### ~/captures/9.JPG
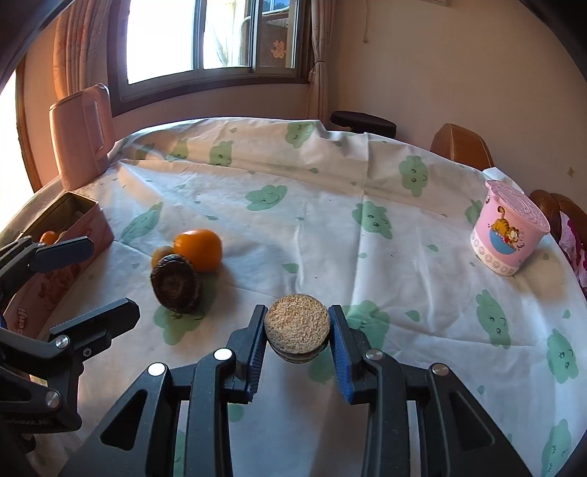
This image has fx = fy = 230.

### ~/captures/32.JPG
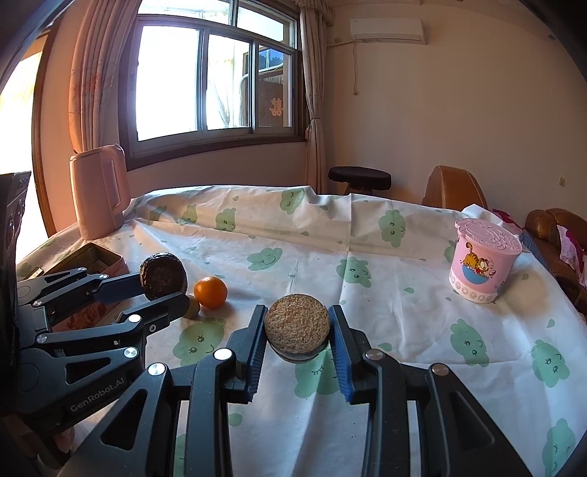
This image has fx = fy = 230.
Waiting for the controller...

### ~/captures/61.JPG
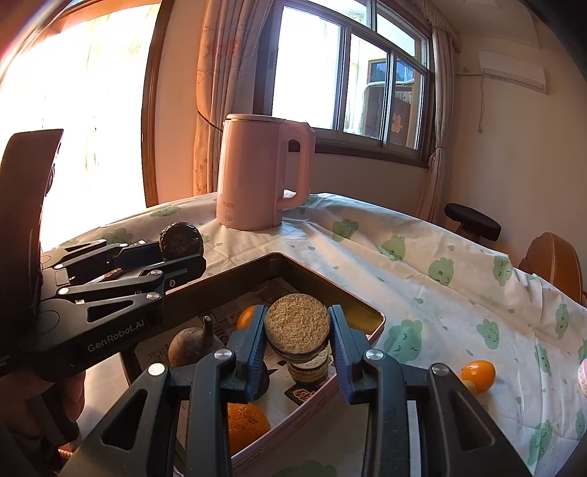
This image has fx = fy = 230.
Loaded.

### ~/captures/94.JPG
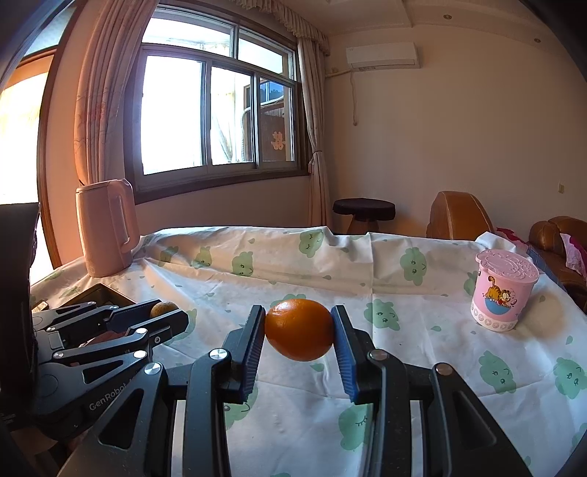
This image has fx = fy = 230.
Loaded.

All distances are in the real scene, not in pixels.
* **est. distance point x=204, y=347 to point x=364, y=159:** 2.458 m
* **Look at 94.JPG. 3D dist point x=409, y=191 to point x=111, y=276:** 2.435 m
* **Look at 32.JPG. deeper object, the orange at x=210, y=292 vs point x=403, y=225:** point x=403, y=225
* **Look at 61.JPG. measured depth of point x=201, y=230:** 0.400 m
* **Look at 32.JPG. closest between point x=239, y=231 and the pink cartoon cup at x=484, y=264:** the pink cartoon cup at x=484, y=264
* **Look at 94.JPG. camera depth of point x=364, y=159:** 2.232 m
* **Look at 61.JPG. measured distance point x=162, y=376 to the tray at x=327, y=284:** 0.182 m
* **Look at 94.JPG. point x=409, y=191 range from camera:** 2.078 m
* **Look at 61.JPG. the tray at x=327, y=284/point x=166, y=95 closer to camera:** the tray at x=327, y=284
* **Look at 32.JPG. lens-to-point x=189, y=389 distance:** 0.064 m
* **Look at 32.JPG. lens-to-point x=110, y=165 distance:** 0.369 m
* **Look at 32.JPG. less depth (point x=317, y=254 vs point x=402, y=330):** point x=402, y=330
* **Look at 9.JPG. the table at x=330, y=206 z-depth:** 0.249 m
